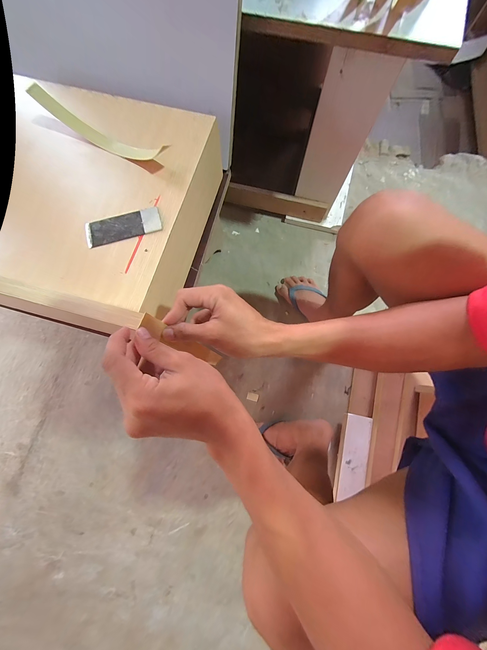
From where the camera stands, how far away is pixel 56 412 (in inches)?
28.97

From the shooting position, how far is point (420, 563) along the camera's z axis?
0.25 meters

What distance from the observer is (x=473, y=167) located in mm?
881

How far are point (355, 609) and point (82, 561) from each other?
0.85 metres

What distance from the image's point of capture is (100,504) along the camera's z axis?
0.69m

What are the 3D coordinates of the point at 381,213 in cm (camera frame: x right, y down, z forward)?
(16.1, -13.0, 27.4)

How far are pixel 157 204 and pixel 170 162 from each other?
7.6cm

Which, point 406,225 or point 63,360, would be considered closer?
point 406,225

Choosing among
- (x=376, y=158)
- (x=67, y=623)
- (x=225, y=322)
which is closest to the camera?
(x=225, y=322)

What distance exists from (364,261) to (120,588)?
3.309 ft

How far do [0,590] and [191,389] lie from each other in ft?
3.36

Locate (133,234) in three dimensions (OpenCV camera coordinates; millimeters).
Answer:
(-151, -123, 321)

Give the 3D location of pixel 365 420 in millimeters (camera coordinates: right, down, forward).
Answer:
(350, 273, 674)

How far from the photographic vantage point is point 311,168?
2.182 feet

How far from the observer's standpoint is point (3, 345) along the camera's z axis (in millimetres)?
857

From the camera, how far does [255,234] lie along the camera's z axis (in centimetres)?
82.5

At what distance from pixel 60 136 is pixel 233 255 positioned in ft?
1.65

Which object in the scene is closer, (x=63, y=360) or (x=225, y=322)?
(x=225, y=322)

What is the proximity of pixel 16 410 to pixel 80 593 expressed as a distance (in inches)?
21.59

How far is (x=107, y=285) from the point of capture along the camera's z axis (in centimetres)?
30.5

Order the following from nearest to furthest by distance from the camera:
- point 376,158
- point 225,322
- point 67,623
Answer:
point 225,322 → point 67,623 → point 376,158

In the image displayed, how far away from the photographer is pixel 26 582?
2.128ft

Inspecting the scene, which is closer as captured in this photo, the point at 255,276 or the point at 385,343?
the point at 385,343
